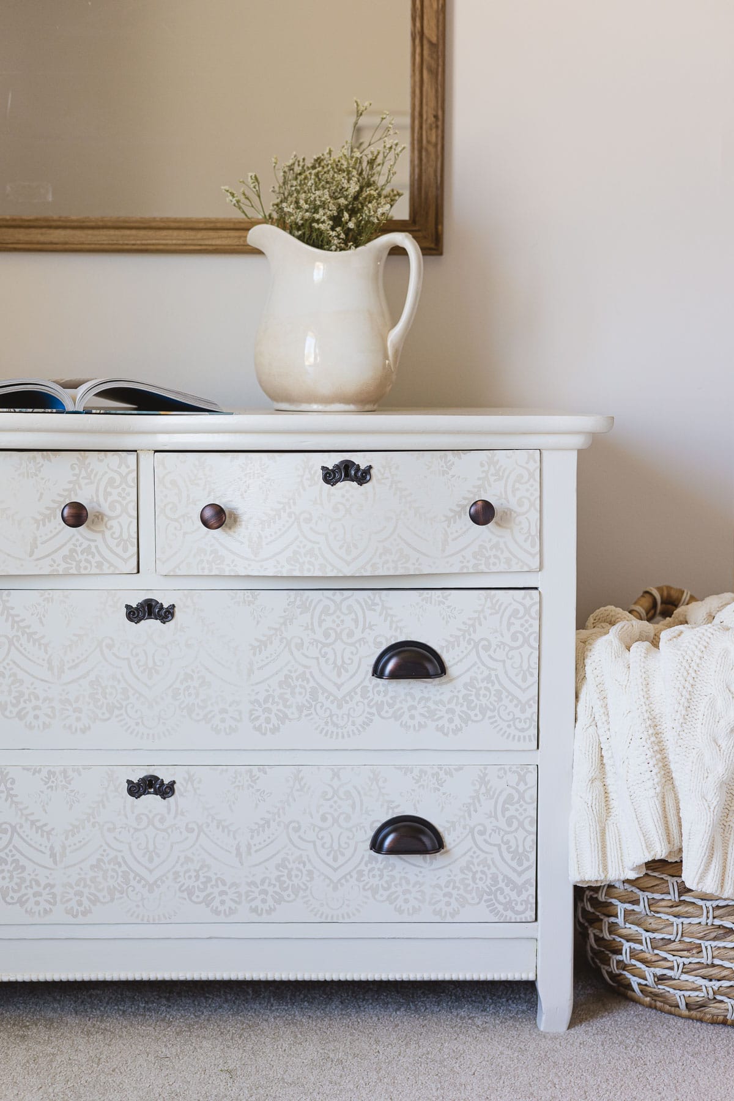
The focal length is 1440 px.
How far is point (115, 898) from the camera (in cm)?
189.4
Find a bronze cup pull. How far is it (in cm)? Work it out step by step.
Location: (408, 662)
Edges: (374, 663), (443, 660)
Apparent span = sqrt((443 - 374)**2 + (663 - 660)**2) = 69 px
Physical span ~ 8.8 cm
Distance = focal length * physical span / apparent span = 1440 * 8.8 / 69 = 183.7 cm
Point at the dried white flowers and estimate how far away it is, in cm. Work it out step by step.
Location: (330, 189)
Edges: (246, 216), (403, 150)
Apparent span = sqrt((403 - 246)**2 + (216 - 150)**2) = 170 px
Physical span ~ 23.7 cm
Distance = focal length * physical span / apparent span = 1440 * 23.7 / 170 = 200.8 cm
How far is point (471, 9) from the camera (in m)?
2.25
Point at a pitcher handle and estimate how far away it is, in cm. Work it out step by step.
Location: (410, 294)
Edges: (394, 369), (408, 233)
Apparent span = sqrt((408 - 394)**2 + (369 - 233)**2) = 137 px
Physical span ~ 19.0 cm
Distance = focal length * physical span / apparent span = 1440 * 19.0 / 137 = 199.7 cm
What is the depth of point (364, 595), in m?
1.86
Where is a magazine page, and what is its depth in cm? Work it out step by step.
Location: (139, 396)
Edges: (64, 383), (220, 407)
Apparent span = sqrt((220 - 64)**2 + (407 - 383)**2) = 158 px
Physical span ~ 20.6 cm
Distance = focal length * physical span / apparent span = 1440 * 20.6 / 158 = 187.7 cm
